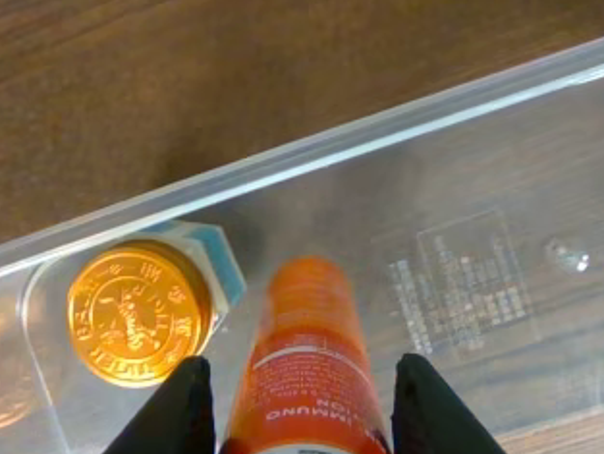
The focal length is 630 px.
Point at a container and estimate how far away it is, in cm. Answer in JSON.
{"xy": [564, 232], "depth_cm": 21.5}
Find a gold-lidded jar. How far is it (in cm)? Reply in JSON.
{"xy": [139, 292], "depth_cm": 15.7}
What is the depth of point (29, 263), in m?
0.23
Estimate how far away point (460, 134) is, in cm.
21.5
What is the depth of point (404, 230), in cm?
21.9
